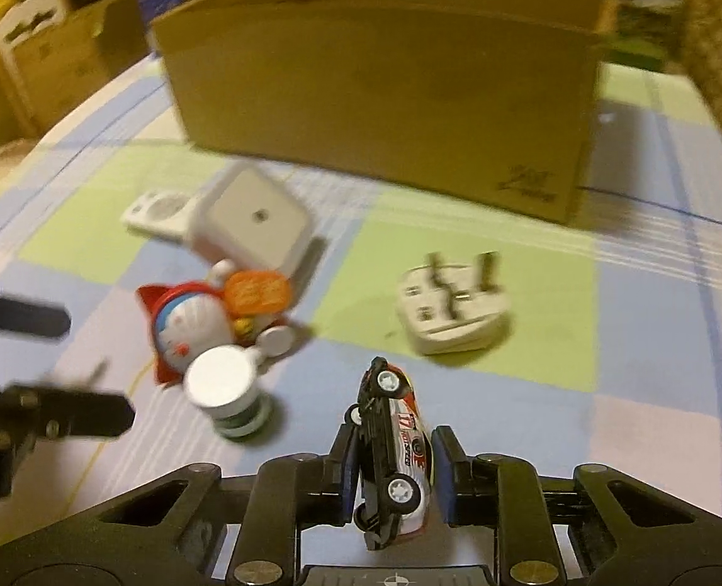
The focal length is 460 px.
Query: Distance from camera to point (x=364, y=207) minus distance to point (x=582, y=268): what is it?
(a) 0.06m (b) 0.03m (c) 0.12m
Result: (a) 0.06m
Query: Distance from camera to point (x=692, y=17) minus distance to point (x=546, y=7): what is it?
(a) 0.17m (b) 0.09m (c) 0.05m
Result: (b) 0.09m
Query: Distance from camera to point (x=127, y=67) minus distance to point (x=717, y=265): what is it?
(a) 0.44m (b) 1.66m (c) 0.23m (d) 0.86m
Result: (d) 0.86m
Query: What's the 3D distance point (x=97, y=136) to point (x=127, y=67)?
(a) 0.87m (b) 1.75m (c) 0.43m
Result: (a) 0.87m
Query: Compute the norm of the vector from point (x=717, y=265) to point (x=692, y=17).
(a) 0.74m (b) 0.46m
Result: (b) 0.46m
